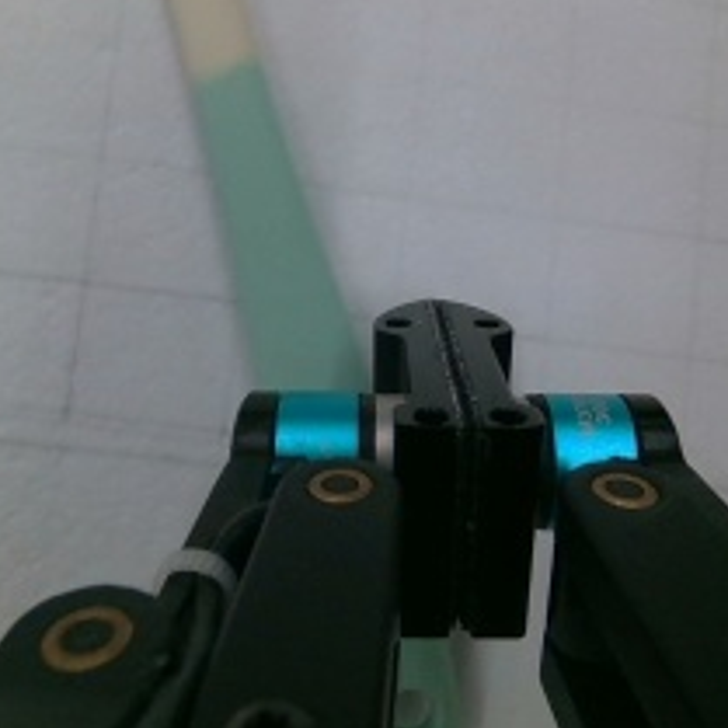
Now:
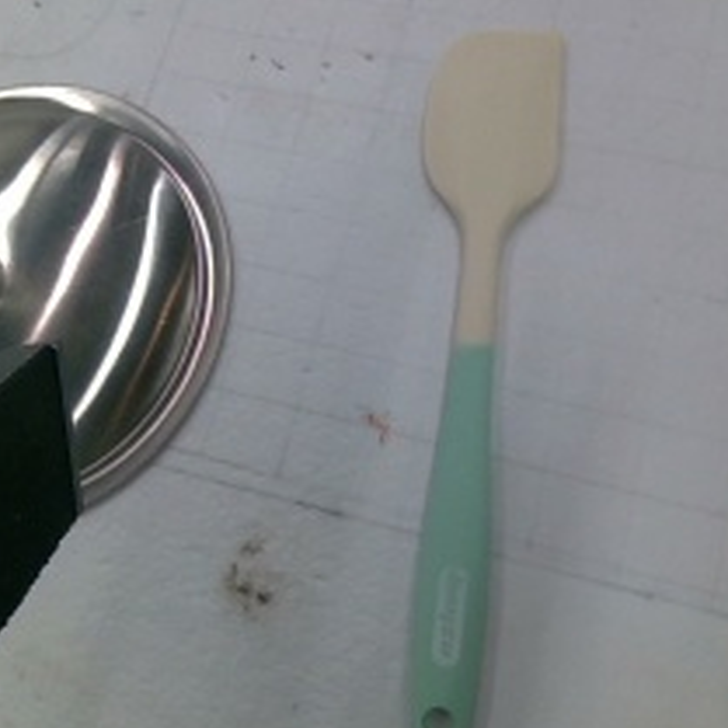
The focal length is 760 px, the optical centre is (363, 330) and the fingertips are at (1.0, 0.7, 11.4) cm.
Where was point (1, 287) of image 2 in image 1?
out of view
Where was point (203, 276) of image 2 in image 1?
out of view
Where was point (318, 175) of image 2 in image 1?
out of view
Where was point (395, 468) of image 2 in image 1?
out of view
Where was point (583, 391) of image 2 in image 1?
[299, 155]
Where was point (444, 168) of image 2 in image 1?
out of view
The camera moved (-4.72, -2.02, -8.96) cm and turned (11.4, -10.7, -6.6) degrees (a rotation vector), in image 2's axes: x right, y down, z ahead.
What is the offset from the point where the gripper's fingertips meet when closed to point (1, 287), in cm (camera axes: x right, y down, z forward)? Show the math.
In image 1: out of view, so can't triangulate
Estimated depth ≈ 22.8 cm
Right of the camera = (x - centre x) * depth / focal length = (1 - 363) * 22.8 / 760 = -10.9 cm
Down from the camera = (y - centre y) * depth / focal length = (287 - 330) * 22.8 / 760 = -1.3 cm
Offset = (right, down, depth) - fingertips = (-10.9, -1.3, 22.8) - (1.0, 0.7, 11.4) = (-11.9, -2.0, 11.4) cm
Between the fingers? no
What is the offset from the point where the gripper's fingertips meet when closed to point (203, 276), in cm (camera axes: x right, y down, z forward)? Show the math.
In image 1: out of view, so can't triangulate
Estimated depth ≈ 22.9 cm
Right of the camera = (x - centre x) * depth / focal length = (203 - 363) * 22.9 / 760 = -4.8 cm
Down from the camera = (y - centre y) * depth / focal length = (276 - 330) * 22.9 / 760 = -1.6 cm
Offset = (right, down, depth) - fingertips = (-4.8, -1.6, 22.9) - (1.0, 0.7, 11.4) = (-5.8, -2.3, 11.5) cm
Between the fingers? no
